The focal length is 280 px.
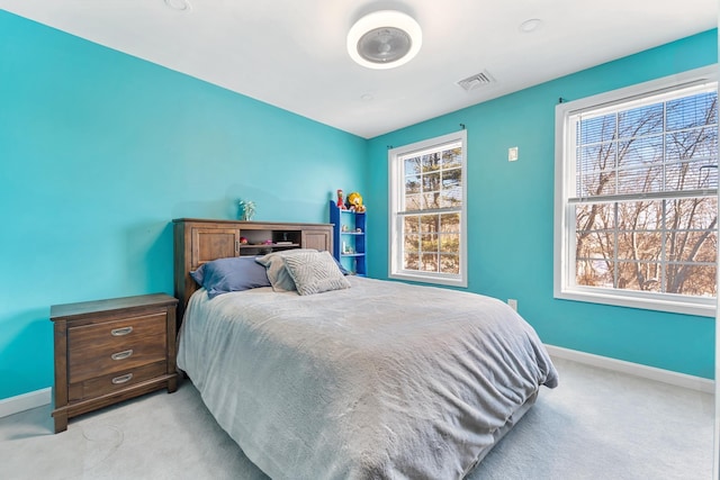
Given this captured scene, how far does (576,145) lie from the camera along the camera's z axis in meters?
2.67

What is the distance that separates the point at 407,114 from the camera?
11.4 ft

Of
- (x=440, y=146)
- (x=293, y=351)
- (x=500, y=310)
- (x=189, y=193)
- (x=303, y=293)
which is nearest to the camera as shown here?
(x=293, y=351)

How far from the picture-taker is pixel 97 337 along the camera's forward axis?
1772 millimetres

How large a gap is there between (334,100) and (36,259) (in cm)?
280

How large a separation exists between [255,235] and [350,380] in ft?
7.80

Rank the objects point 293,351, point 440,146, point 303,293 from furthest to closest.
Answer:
1. point 440,146
2. point 303,293
3. point 293,351

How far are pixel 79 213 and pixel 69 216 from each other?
59 millimetres

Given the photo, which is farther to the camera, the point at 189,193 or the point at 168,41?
the point at 189,193

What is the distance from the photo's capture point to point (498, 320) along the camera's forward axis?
163cm

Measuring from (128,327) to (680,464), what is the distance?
125 inches

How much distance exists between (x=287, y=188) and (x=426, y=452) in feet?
9.78

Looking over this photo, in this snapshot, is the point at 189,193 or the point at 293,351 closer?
the point at 293,351

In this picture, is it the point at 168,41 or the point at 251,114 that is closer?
the point at 168,41

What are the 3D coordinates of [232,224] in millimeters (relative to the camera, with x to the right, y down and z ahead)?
(-1189, -147, 2645)

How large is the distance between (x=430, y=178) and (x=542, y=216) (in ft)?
4.72

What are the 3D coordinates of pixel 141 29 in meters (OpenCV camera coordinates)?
(-1.56, -1.50, 2.03)

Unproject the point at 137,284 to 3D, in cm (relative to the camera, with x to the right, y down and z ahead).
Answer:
(-184, 37, 235)

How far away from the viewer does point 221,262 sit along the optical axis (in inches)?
91.0

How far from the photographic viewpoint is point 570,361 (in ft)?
8.47

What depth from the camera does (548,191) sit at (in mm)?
2740

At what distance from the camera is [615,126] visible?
248cm

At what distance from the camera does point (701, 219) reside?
7.07 ft
